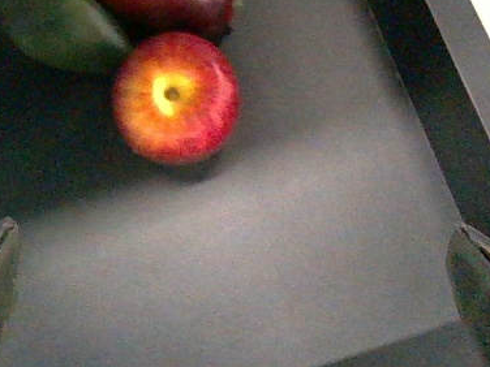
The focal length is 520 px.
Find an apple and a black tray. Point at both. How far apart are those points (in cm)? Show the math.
Apple: pixel (173, 91), depth ≈ 29.2 cm
Black tray: pixel (177, 293), depth ≈ 33.0 cm
Difference across the image ≈ 12.6 cm
Depth difference = 33.0 − 29.2 = 3.8 cm
Distance = √(difference across the image² + depth difference²) = √(12.6² + 3.8²) = 13.2 cm
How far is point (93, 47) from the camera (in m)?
0.325
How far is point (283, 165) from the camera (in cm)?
34.9
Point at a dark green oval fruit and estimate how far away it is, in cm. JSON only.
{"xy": [57, 26], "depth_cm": 32.1}
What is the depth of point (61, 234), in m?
0.337
